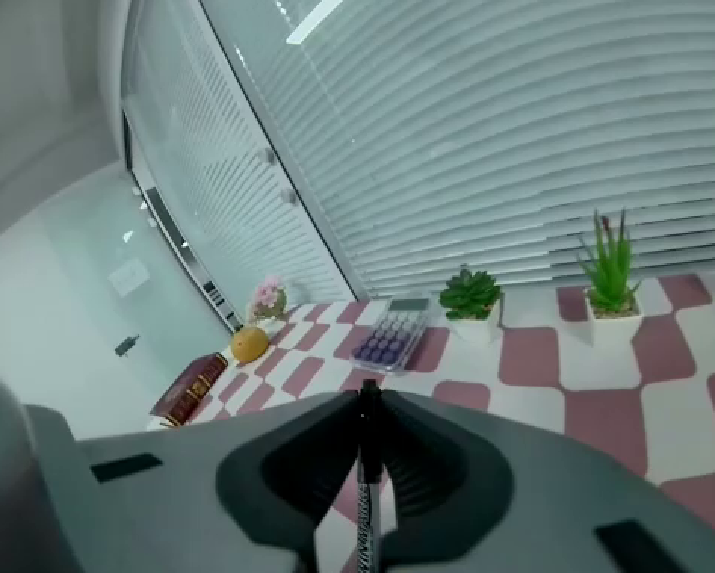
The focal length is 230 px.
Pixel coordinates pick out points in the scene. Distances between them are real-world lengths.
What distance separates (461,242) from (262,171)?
1.534 feet

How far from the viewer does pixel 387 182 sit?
353 millimetres

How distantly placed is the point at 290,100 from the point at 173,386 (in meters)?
0.757

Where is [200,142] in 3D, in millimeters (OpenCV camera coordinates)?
(-496, -443, 572)

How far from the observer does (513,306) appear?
275 mm

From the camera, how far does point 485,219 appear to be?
11.68 inches

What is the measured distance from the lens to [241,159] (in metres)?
0.508

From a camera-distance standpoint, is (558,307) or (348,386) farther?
(348,386)

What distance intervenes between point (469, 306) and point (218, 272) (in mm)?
1227

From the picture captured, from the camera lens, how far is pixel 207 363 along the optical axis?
21.49 inches

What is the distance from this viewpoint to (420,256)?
15.87 inches

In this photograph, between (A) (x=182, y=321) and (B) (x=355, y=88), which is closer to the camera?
(B) (x=355, y=88)

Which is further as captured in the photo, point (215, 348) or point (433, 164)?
point (215, 348)

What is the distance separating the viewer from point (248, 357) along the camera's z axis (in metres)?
0.521

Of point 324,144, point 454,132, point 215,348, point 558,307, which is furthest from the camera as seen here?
point 215,348

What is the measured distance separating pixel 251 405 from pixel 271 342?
213 millimetres

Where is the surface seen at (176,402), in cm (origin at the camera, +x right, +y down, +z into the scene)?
(-42.8, 27.1, 43.0)

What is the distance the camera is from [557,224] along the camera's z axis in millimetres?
239

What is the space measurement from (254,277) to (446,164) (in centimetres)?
78.9

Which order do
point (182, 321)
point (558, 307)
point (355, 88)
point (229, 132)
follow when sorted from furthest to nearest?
1. point (182, 321)
2. point (229, 132)
3. point (355, 88)
4. point (558, 307)

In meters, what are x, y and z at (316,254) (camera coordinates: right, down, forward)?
(-0.100, -0.078, 0.555)

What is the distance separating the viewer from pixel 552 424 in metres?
0.137

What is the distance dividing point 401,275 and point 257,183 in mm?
420
